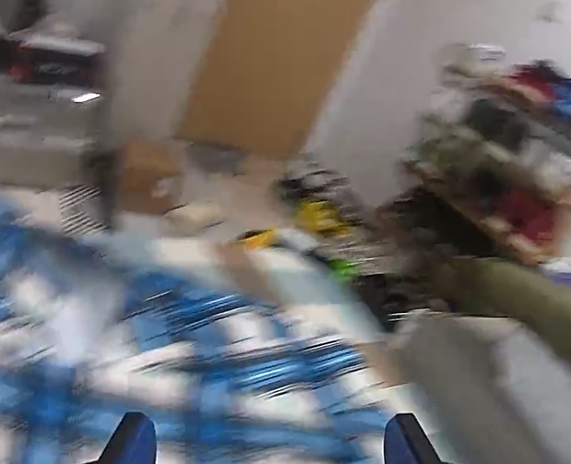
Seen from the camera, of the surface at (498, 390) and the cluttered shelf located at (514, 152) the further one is the cluttered shelf located at (514, 152).
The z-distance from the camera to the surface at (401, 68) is 1.72 m.
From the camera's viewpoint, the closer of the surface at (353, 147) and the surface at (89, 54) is the surface at (89, 54).
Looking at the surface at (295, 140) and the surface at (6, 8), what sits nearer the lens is the surface at (6, 8).
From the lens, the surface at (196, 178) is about 1.58 m away.
